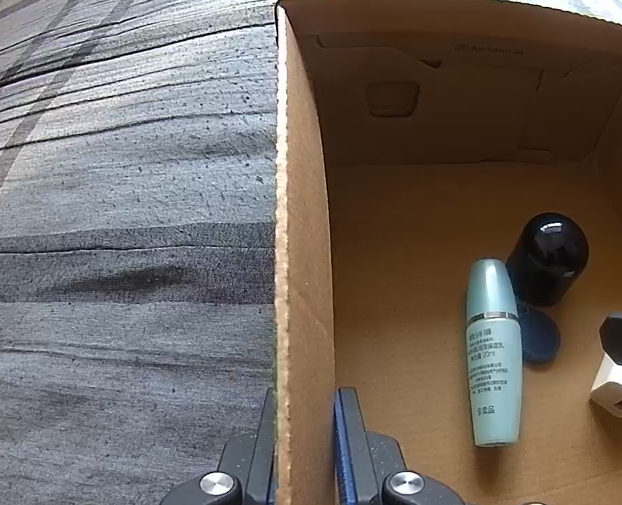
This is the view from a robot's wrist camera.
Query: How far does the camera sit from point (467,247)?
Result: 22.3 cm.
Query: Which one is farther, camera-wise: point (18,474) or point (404,187)?
Result: Point (404,187).
Query: Measure point (47,342) to point (389,310), straight line.
Result: 19.5 cm.
